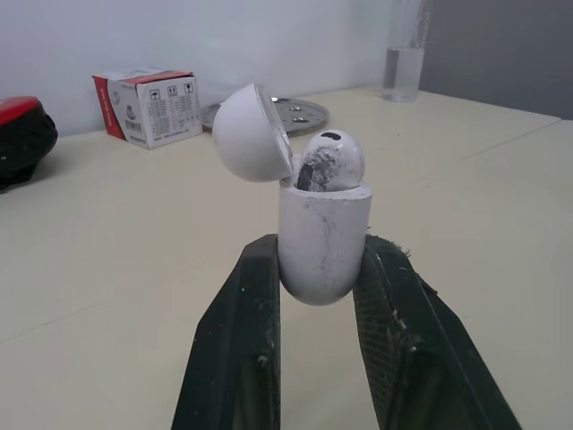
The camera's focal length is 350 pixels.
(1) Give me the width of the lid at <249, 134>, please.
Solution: 1.5 centimetres
